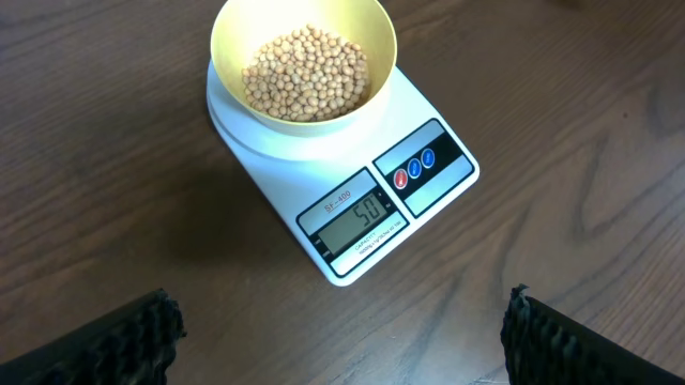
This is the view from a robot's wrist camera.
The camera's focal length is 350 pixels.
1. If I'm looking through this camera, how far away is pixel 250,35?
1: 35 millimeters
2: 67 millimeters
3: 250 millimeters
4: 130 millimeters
3
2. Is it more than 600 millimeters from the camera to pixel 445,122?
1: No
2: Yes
1
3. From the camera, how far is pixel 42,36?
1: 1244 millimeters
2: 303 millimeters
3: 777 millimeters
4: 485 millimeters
2
